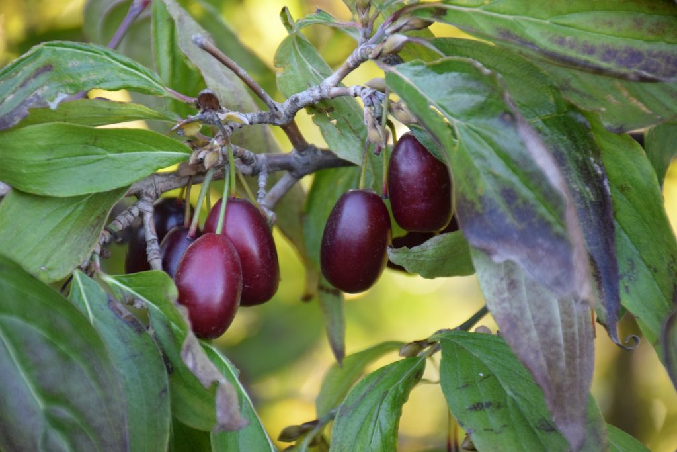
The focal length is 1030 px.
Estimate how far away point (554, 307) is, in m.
0.158
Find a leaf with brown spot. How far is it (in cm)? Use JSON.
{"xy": [182, 356], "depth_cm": 16.2}
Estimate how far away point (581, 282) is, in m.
0.147
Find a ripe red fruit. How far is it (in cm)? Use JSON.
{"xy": [249, 248], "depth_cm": 18.9}
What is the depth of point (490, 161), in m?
0.156
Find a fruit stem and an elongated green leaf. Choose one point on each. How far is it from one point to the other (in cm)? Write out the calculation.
Fruit stem: pixel (223, 199), depth ≈ 18.9 cm
Elongated green leaf: pixel (567, 158), depth ≈ 17.5 cm
Offset in the image plane ≈ 6.0 cm
Depth offset = 18.9 - 17.5 = 1.4 cm
Straight-line distance = √(offset in the image plane² + depth offset²) = √(6.0² + 1.4²) = 6.2 cm
